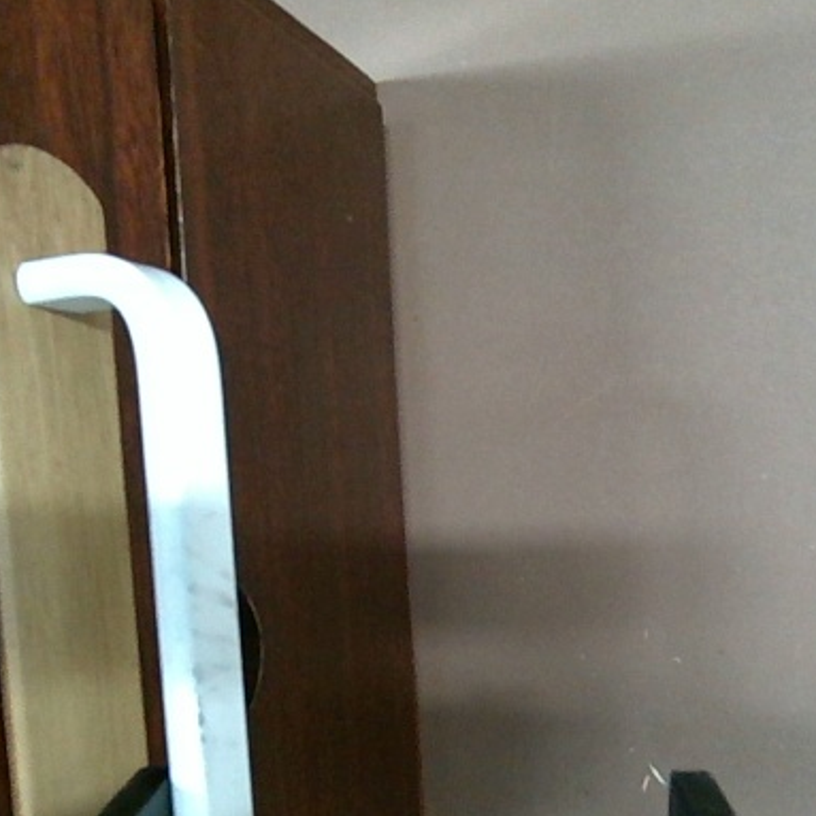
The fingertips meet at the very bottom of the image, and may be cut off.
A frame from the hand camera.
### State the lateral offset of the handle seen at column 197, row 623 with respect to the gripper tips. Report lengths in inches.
left: 1.4 inches

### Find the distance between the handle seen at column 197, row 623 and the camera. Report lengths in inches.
5.3 inches

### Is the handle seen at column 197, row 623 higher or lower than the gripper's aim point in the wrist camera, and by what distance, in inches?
up: 1.8 inches

